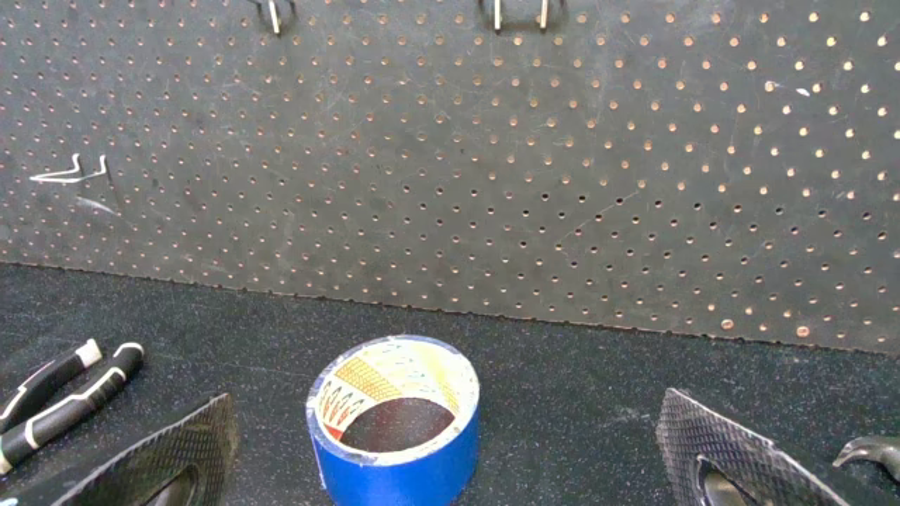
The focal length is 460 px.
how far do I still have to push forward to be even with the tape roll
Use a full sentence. The forward distance from the fingertips along the approach axis to the tape roll is 0.122 m.
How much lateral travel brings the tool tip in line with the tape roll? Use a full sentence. Relative to the jaws, the side-to-side position of the tape roll is 0.046 m left.
